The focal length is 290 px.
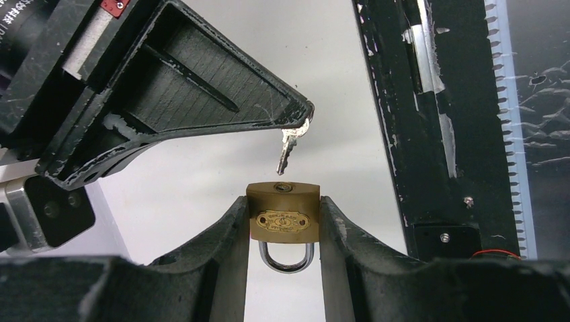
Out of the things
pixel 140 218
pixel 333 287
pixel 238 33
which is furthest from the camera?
pixel 140 218

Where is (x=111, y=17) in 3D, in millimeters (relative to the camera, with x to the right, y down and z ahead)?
(-68, -55, 110)

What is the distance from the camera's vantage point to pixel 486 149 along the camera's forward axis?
0.297 m

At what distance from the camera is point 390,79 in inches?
12.78

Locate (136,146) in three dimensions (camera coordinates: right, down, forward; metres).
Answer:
(-0.071, -0.007, 0.135)

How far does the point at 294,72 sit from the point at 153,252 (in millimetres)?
572

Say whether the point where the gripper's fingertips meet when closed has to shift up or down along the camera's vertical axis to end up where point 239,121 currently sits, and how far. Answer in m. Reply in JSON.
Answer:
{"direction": "up", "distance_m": 0.038}

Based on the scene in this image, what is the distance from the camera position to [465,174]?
0.314 meters

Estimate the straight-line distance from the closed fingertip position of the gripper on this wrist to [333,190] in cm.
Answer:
26.4

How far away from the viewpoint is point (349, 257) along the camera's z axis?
7.4 cm

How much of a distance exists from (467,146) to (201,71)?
28.6 cm

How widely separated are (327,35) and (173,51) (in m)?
0.251

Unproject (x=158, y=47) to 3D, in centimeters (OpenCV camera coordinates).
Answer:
(-5.9, -5.2, 13.0)

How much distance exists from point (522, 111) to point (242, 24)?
338 millimetres

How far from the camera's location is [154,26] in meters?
0.120

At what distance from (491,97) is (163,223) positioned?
62.5 cm

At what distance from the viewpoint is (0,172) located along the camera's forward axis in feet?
0.471

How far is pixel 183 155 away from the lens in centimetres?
53.4

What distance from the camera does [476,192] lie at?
314 millimetres

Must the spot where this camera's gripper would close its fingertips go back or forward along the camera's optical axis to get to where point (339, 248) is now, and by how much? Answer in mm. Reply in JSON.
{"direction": "back", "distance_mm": 68}

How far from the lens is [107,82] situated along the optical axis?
0.123 m

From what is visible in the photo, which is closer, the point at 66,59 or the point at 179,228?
the point at 66,59

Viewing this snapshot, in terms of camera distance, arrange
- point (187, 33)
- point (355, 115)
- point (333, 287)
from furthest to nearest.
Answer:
point (355, 115) > point (187, 33) > point (333, 287)

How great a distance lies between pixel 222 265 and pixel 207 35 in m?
0.102

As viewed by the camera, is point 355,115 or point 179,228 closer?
point 355,115

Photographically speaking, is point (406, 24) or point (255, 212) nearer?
point (255, 212)

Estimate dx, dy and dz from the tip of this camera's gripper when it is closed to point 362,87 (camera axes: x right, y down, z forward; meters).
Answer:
(0.088, -0.106, 0.193)
